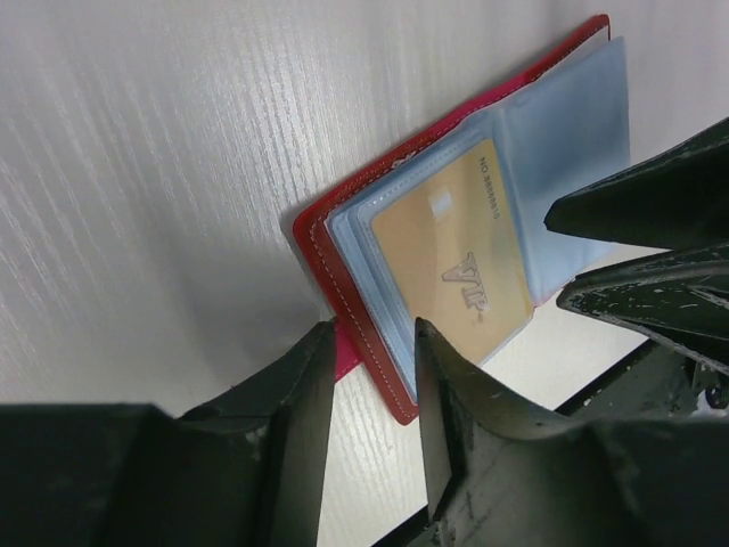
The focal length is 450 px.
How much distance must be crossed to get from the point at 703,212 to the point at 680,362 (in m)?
0.244

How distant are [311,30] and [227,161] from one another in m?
0.042

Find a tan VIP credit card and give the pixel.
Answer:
(456, 261)

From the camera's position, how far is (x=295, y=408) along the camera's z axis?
0.079m

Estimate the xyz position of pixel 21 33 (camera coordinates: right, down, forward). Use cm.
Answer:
(-7.1, -4.9, 9.0)

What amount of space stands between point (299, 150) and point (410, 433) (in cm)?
13.1

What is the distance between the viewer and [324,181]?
136mm

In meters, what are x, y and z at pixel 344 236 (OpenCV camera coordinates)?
(-0.008, -0.012, 0.139)

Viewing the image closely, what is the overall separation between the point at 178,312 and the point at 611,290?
0.128 m

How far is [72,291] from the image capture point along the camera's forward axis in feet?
0.355

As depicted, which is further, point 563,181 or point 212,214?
point 563,181

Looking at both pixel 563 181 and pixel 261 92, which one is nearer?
pixel 261 92

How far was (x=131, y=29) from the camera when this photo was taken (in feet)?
0.324

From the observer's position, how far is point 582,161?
0.187m

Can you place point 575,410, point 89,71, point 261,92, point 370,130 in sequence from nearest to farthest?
1. point 89,71
2. point 261,92
3. point 370,130
4. point 575,410

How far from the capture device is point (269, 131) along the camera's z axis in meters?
0.123

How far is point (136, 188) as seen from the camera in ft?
0.358

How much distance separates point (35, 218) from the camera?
100 mm
